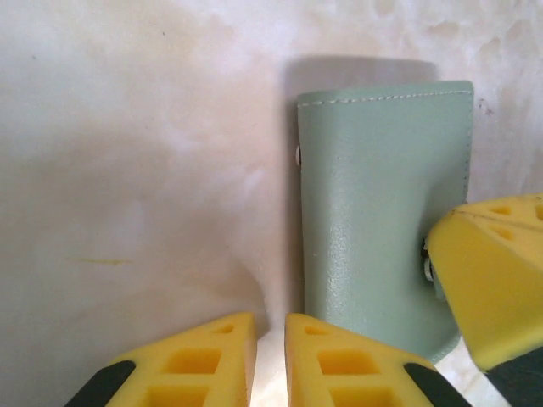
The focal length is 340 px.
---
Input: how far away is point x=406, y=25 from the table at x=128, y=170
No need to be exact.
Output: Between the table at x=128, y=170 and point x=406, y=25, the distance is 102 millimetres.
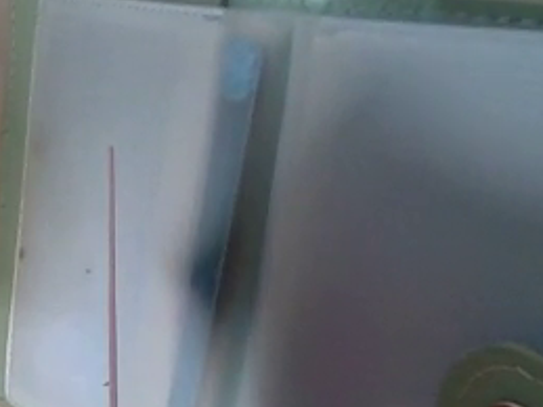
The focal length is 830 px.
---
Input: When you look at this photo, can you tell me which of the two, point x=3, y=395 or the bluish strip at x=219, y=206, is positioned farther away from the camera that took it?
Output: In terms of distance to the camera, between point x=3, y=395 and the bluish strip at x=219, y=206 the larger belongs to point x=3, y=395.
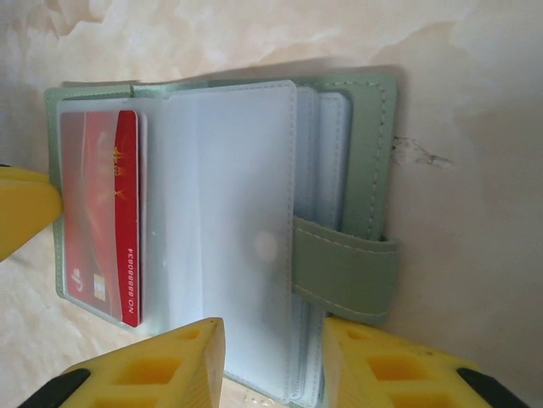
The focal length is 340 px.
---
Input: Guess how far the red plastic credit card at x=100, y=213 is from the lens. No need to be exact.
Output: Seen from the camera, the red plastic credit card at x=100, y=213 lies at a depth of 140 millimetres.
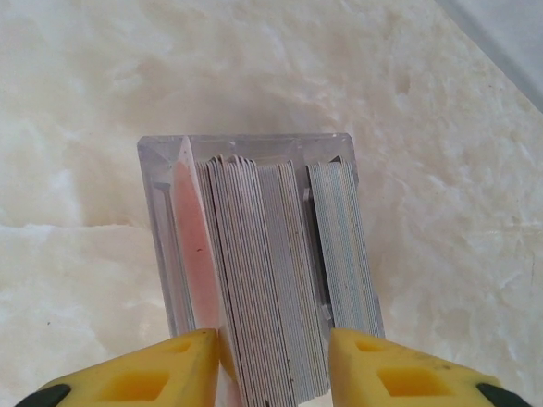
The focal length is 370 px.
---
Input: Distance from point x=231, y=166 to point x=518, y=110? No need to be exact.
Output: The estimated distance from point x=231, y=166 to point x=518, y=110 is 323 millimetres.
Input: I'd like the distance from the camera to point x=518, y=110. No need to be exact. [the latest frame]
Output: The range from the camera to point x=518, y=110 is 320 millimetres.
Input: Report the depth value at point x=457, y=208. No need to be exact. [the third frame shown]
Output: From where the picture was taken, point x=457, y=208 is about 81 millimetres away.
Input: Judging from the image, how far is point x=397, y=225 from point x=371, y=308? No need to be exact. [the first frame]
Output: Straight-line distance, point x=397, y=225 to point x=371, y=308: 27 millimetres.
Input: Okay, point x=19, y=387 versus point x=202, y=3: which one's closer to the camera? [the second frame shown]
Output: Comparing point x=19, y=387 with point x=202, y=3, the nearer to the camera is point x=202, y=3.
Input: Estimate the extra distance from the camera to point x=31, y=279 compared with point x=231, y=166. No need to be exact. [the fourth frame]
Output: The offset in depth of point x=31, y=279 relative to point x=231, y=166 is 45 millimetres.
